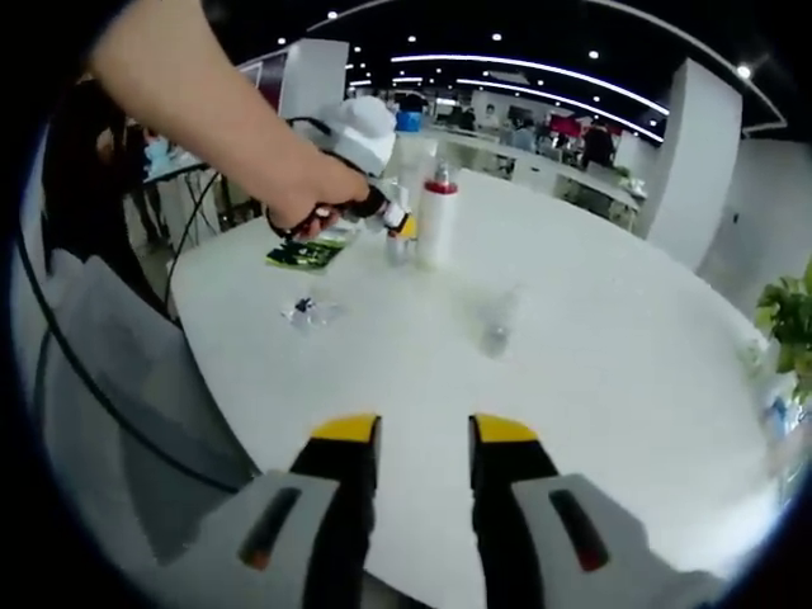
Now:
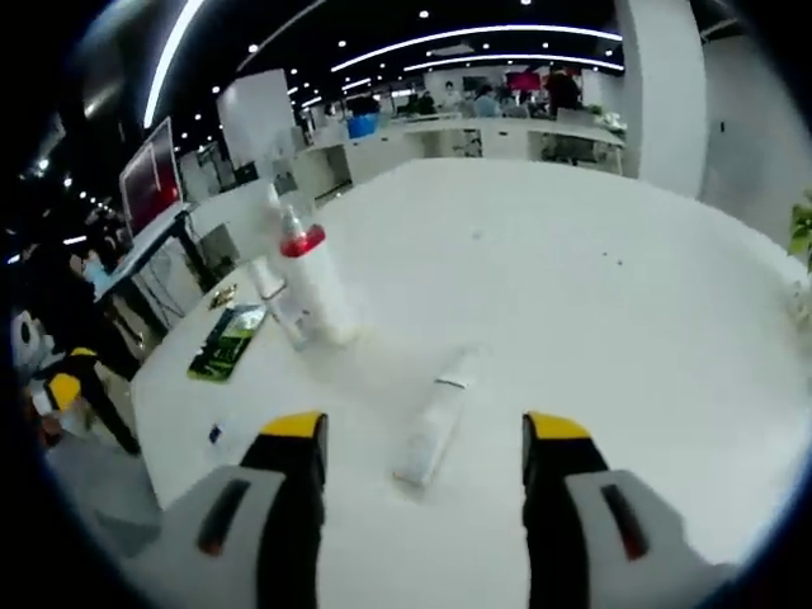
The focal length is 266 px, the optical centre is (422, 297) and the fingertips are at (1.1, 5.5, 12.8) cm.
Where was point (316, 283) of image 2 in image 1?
[442, 218]
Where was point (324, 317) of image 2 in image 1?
[436, 244]
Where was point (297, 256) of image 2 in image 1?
[443, 194]
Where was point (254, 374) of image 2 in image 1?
[344, 274]
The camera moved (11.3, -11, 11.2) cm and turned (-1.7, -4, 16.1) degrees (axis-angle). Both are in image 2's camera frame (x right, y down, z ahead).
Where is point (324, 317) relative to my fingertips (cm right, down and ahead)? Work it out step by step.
In image 1: (436, 244)
Lens distortion: small
With the camera's turn undone = (436, 244) rotated by (1.7, 4, -16.1) degrees = (438, 231)
Disparity in x = 438 - 324 = 114 px
Pixels from centre = 438 - 422 = 16 px
Depth = (focal length * move right - pixels from centre * move ahead) / disparity = (266 * 11.3 - 16 * 11.2) / 114 = (3005.8 - 179.2) / 114 = 2826.6 / 114 = 24.8 cm
Right of the camera ~ -9.6 cm
Down from the camera ~ 2.0 cm
From the fingertips = (right, down, depth) - fingertips = (-9.6, 2.0, 24.8) - (1.1, 5.5, 12.8) = (-10.7, -3.5, 12.0) cm
If I closed now, would that point be between the fingertips? no
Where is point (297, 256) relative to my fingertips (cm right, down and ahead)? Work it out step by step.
In image 1: (443, 194)
Lens distortion: too large to triangulate
Depth ~ 20.3 cm
Right of the camera ~ -10.4 cm
Down from the camera ~ -3.4 cm
From the fingertips = (right, down, depth) - fingertips = (-10.4, -3.4, 20.3) - (1.1, 5.5, 12.8) = (-11.5, -8.9, 7.5) cm
If I closed now, would that point be between the fingertips? no
